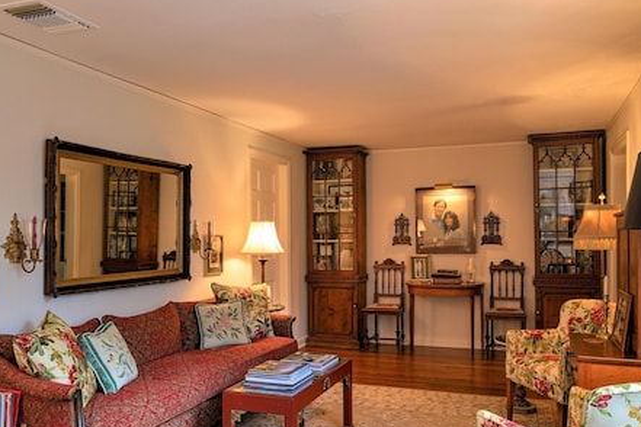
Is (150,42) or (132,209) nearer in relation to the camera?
(150,42)

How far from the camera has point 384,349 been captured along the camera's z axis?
6288 mm

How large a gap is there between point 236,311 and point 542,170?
12.6 ft

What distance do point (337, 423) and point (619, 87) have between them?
3.32m

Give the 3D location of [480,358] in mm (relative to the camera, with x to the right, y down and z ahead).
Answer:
(1801, 1627, 5712)

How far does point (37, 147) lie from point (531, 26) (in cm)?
298

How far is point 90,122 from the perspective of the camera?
375 cm

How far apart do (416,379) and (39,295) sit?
320 centimetres

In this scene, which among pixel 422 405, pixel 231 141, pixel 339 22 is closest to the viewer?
pixel 339 22

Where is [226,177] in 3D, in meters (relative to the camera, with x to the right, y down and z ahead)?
(-0.90, -0.34, 5.19)

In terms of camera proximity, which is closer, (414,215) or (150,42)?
(150,42)

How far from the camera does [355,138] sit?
6108 millimetres

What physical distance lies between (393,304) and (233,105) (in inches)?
128

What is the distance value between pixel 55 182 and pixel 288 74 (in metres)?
1.65

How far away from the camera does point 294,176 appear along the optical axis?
21.6 feet

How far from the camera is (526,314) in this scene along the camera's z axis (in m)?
5.83

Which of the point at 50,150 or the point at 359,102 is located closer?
the point at 50,150

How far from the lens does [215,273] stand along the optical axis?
4.96 metres

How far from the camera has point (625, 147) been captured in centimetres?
450

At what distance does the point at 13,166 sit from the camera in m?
3.21

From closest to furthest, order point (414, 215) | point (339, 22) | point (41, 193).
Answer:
point (339, 22)
point (41, 193)
point (414, 215)

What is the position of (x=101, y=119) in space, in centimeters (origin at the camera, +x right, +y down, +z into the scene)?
(-152, -65, 383)

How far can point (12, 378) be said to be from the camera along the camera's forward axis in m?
2.63
